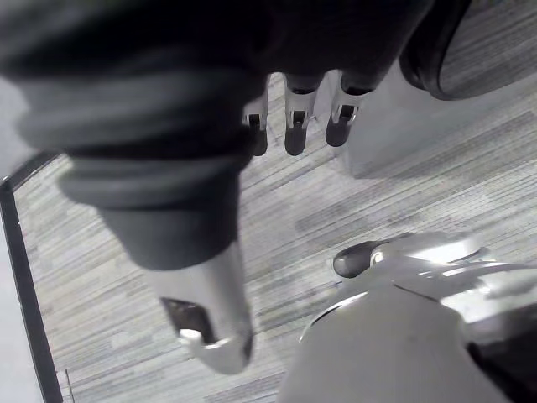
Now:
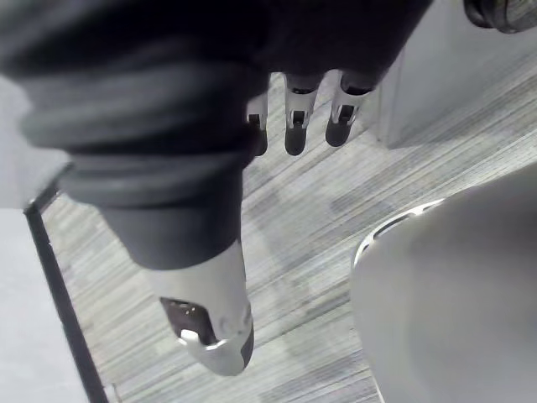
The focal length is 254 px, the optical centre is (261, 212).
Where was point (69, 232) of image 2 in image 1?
[39, 214]
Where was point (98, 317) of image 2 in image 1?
[58, 303]
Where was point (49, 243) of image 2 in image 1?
[19, 223]
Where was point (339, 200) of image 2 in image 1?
[303, 220]
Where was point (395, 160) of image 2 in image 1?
[359, 190]
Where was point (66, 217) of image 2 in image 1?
[38, 199]
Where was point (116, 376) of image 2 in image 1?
[69, 363]
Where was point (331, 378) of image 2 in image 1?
[273, 388]
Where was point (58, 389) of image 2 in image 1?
[10, 370]
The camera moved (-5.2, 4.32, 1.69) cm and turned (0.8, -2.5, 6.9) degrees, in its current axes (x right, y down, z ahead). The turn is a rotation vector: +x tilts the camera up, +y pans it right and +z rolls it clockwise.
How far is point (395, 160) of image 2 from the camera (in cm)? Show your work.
In image 1: (359, 190)
Lens distortion: small
Without the rotation = (359, 190) rotated by (-0.8, 2.5, -6.9) degrees = (369, 181)
Disparity in x = 369 - 395 = -26 px
Pixels from centre = 369 - 261 = 108 px
Depth = (focal length * move right - pixels from centre * move ahead) / disparity = (254 * (-5.2) - 108 * 1.69) / (-26) = (-1320.8 - 182.52) / (-26) = -1503.32 / (-26) = 57.8 cm
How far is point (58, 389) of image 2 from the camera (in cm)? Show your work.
In image 1: (10, 370)
Lens distortion: too large to triangulate
Depth by eye: about 77.1 cm
